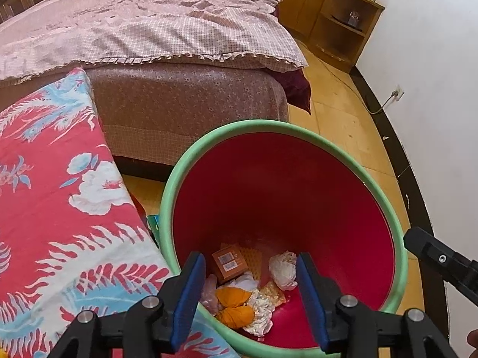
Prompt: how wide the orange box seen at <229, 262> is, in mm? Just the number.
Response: 47

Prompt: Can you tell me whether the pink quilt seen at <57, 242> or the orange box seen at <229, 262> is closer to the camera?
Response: pink quilt

